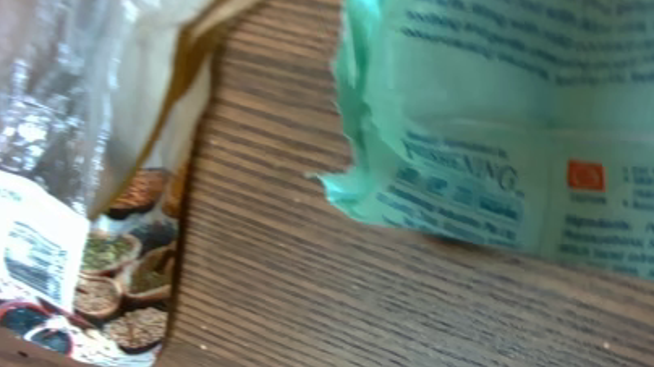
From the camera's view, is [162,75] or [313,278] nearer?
[162,75]

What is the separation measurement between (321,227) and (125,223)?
1.87 inches

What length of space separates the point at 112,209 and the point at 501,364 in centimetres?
10.0

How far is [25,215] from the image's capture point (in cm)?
12.5

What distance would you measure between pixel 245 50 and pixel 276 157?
2.7 centimetres

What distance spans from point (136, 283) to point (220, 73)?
60 mm

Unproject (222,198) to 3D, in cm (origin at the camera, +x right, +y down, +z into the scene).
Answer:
(-2.8, 0.4, 14.4)

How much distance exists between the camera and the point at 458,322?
4.93 inches

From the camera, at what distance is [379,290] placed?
132 millimetres

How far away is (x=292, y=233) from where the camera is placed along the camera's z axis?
13.8 centimetres

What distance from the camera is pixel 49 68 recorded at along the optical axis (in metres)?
0.12

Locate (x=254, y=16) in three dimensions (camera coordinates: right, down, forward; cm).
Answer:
(-1.7, -3.9, 12.8)

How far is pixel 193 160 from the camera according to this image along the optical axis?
0.14 metres

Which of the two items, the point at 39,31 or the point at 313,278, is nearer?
the point at 39,31

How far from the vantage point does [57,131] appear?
117 millimetres

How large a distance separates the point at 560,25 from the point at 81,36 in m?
0.09

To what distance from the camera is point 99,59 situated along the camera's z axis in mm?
113

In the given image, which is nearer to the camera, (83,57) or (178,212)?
(83,57)

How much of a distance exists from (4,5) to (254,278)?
85 millimetres

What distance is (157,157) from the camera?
12.6 centimetres

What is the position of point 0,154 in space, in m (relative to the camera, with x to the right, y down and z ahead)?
(-0.071, -0.006, 0.121)
